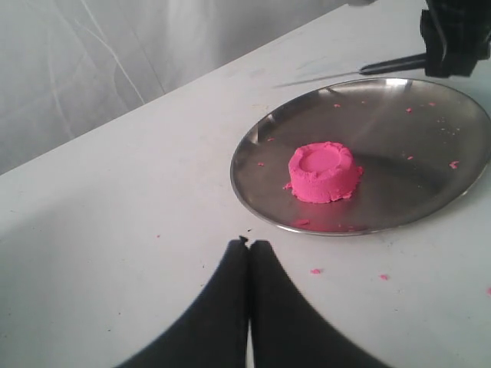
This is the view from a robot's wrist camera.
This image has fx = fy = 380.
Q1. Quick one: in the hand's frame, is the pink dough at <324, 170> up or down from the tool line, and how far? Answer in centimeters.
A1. 5.4 centimeters down

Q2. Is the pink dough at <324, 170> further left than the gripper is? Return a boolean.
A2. False

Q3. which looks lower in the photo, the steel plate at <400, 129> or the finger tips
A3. The finger tips

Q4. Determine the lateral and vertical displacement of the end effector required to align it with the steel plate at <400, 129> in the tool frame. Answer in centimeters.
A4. 16.4 centimeters right / 3.4 centimeters down

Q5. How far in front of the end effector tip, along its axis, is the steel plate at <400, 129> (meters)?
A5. 0.294 meters

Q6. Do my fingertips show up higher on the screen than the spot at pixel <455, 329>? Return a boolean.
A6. True

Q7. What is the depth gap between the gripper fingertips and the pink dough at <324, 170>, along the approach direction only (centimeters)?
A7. 22.5 centimeters

